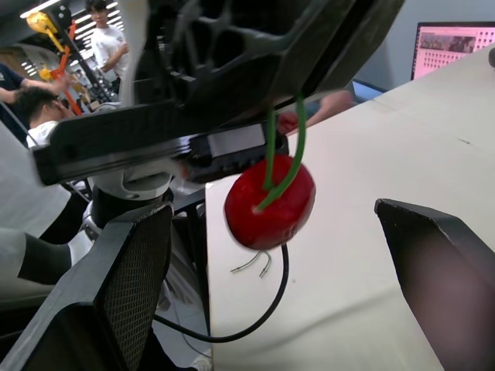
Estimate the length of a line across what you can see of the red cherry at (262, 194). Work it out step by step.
Actual size ≈ 2.4 cm
Edge pixels: (242, 174), (298, 230)
Size in pixels = sqrt((298 - 242)^2 + (230 - 174)^2) = 79 px
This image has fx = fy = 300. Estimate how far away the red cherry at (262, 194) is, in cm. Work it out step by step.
Distance = focal length * actual size / size in pixels = 300 * 2.4 / 79 = 9.1 cm
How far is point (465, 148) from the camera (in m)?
0.399
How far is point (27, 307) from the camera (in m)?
0.257
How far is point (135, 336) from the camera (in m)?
0.070
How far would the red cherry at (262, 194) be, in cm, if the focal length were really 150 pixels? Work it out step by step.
Distance = focal length * actual size / size in pixels = 150 * 2.4 / 79 = 4.6 cm
